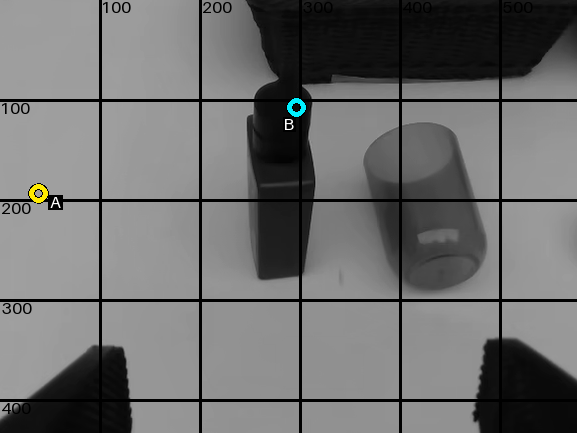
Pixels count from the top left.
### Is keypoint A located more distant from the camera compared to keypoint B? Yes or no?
yes

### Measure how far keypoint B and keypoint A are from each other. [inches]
9.7 inches

